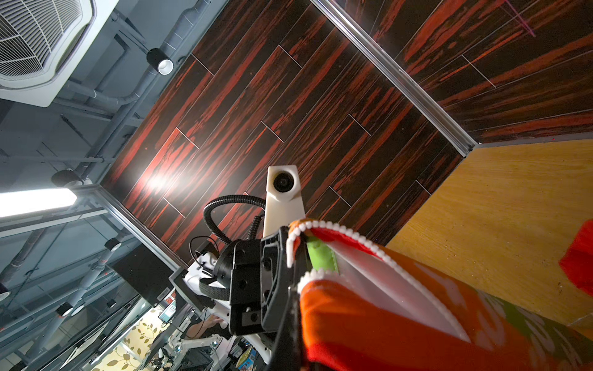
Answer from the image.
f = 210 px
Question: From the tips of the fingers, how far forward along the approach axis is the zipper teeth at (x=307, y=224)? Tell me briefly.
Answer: 24 millimeters in the pointing direction.

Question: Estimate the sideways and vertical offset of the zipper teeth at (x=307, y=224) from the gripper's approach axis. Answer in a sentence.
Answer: It's 4 millimeters to the right and 22 millimeters up in the gripper's frame.

